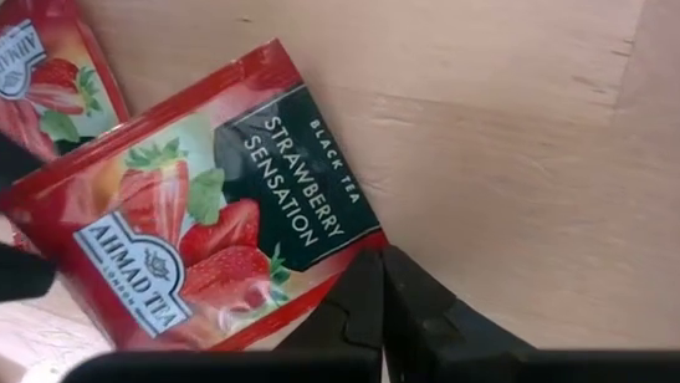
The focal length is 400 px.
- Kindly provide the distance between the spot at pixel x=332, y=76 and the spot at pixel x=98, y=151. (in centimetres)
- 5.8 cm
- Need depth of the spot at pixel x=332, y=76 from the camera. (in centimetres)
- 10.2 cm
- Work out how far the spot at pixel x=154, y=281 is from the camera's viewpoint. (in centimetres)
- 9.8 cm
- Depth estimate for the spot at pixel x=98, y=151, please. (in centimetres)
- 9.4 cm
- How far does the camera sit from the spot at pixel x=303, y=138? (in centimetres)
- 9.7 cm
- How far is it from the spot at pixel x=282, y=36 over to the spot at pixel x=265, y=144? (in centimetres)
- 3.0 cm
